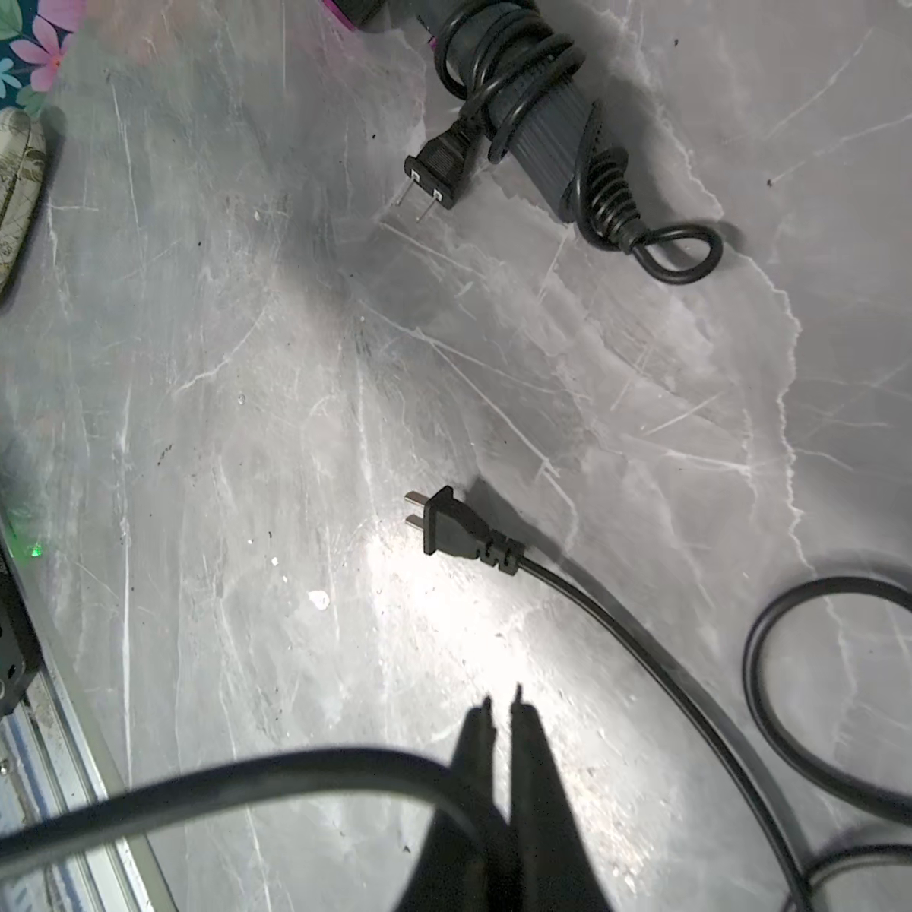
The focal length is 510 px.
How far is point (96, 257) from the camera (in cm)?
38.4
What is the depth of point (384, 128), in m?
0.27
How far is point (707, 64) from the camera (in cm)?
20.6
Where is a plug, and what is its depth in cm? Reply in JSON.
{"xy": [456, 533], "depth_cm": 22.1}
